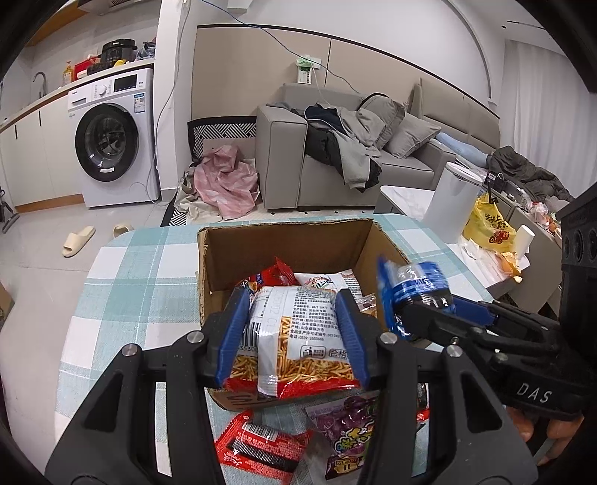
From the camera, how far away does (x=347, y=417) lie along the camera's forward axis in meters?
0.186

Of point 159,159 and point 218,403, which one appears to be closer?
point 218,403

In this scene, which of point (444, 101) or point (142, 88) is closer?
point (142, 88)

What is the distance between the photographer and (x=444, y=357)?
2.40 inches

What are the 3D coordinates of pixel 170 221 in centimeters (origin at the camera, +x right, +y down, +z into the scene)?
(-88.2, -9.3, 149.2)

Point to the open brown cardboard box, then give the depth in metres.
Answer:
[284,243], 0.319 metres

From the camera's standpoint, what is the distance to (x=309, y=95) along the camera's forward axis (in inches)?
77.33

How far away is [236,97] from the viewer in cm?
199.3

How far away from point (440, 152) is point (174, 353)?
2.271 m

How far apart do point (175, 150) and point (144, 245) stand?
4.844 feet

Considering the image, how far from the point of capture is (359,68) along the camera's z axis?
6.375 feet

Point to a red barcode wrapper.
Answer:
(258, 444)

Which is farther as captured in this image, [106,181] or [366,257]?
[106,181]

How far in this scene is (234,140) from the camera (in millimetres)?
2158

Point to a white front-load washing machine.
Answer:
(116,138)

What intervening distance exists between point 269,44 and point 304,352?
8.275ft

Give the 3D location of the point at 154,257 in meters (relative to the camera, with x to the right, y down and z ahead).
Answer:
(-0.279, 0.047, 0.403)

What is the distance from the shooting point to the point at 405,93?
2.161m

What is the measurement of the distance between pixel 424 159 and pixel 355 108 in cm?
88.0

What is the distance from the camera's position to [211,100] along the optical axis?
1.951m
